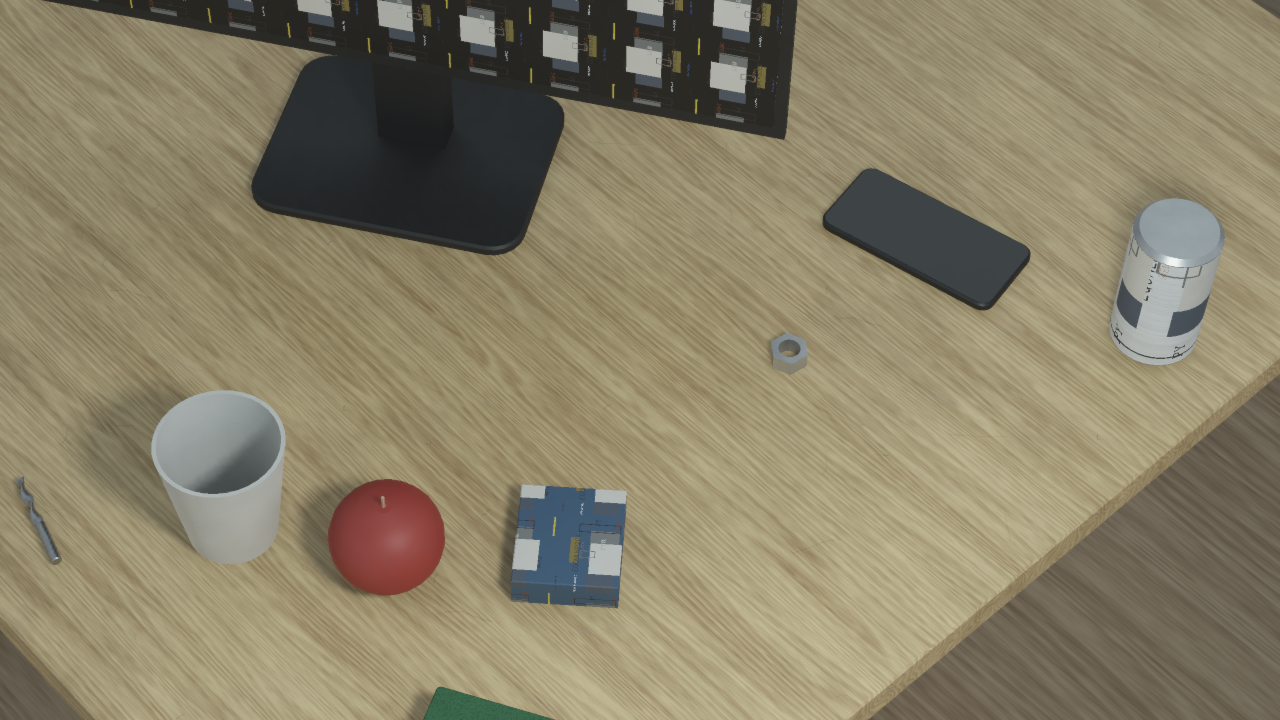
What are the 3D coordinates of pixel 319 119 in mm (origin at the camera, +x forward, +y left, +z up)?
(2162, 255, 191)

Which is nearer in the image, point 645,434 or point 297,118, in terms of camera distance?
point 645,434

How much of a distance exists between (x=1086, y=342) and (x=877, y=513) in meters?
0.230

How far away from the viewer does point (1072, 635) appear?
285.6 cm

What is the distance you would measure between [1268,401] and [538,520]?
138.7 centimetres

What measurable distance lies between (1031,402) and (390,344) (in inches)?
18.86

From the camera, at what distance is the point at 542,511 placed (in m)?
1.910

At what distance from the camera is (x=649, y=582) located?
190.6 cm

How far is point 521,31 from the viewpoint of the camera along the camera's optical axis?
6.577 ft

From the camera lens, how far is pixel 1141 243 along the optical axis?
1950 mm

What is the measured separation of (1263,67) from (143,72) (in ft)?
3.000

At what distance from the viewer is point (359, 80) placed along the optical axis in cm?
218.9

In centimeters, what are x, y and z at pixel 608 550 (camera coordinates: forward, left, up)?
(189.1, 2.2, -13.3)

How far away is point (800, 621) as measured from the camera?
188.8cm

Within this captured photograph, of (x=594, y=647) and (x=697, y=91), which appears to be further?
(x=697, y=91)

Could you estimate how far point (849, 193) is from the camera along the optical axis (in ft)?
6.970

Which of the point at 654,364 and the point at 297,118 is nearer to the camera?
the point at 654,364
